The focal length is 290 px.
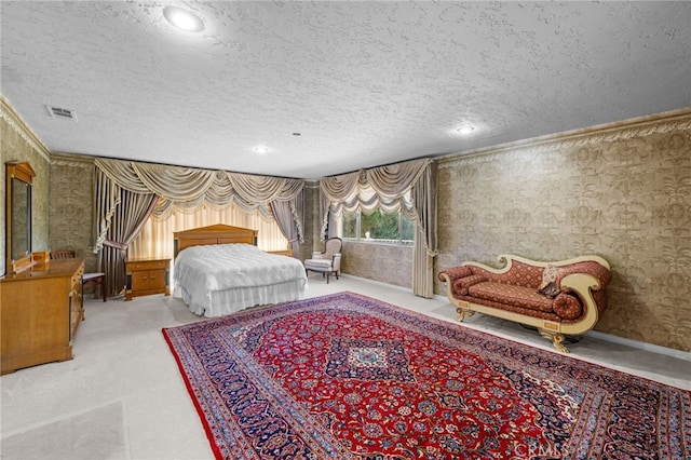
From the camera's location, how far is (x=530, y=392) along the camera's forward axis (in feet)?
7.72

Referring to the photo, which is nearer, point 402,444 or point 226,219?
point 402,444

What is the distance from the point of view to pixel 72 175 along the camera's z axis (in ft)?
16.2

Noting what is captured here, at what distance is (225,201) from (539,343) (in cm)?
609

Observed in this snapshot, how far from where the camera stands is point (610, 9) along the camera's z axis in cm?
158

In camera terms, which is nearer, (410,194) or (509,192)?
(509,192)

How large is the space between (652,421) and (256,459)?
2.69 m

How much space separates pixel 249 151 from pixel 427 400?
4.17 metres

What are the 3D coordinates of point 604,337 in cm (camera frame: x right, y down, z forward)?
(312, 130, 348)

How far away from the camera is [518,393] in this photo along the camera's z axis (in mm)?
2336

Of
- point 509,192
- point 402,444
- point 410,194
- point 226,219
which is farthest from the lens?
point 226,219

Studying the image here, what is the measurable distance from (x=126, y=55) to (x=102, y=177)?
13.5ft

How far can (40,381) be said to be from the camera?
249cm

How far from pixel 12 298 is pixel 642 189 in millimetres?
6535

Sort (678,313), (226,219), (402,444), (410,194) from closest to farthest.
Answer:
(402,444)
(678,313)
(410,194)
(226,219)

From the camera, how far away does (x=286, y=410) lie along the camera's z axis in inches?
83.4

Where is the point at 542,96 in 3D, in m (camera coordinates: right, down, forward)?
(1.83, -1.24, 2.67)

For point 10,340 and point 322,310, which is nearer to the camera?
point 10,340

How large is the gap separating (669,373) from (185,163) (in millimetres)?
7277

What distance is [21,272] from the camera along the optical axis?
2947mm

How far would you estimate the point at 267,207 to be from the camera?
23.2ft

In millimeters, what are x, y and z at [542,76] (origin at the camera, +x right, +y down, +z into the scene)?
(1571, -1226, 2299)

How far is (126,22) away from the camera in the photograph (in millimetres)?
1669
